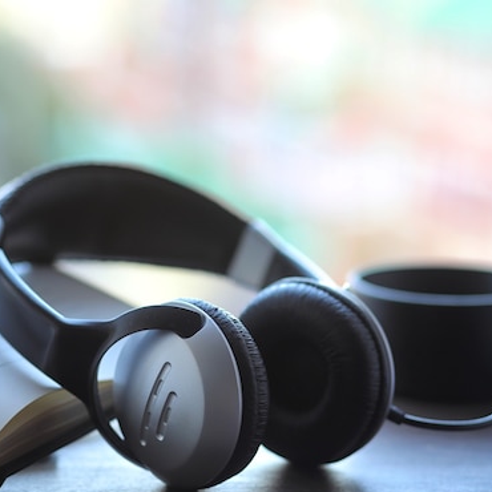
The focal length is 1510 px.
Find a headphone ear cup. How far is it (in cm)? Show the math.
Location: (319, 370)
Edges: (298, 278), (341, 458)
Apparent size = sqrt((341 - 298)^2 + (458 - 278)^2) = 185 px
Actual size ≈ 7.3 cm
Distance = focal length * actual size / apparent size = 1510 * 7.3 / 185 = 59.6 cm
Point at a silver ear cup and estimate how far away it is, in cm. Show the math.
Location: (180, 403)
Edges: (168, 331), (193, 488)
Apparent size = sqrt((193 - 168)^2 + (488 - 331)^2) = 159 px
Actual size ≈ 6.0 cm
Distance = focal length * actual size / apparent size = 1510 * 6.0 / 159 = 57.0 cm
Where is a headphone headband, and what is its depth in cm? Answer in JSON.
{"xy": [128, 225], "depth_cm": 73.3}
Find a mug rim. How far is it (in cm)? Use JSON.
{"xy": [444, 273], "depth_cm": 76.5}
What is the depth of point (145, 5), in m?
0.864
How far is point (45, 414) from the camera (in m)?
0.604
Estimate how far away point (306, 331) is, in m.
0.596
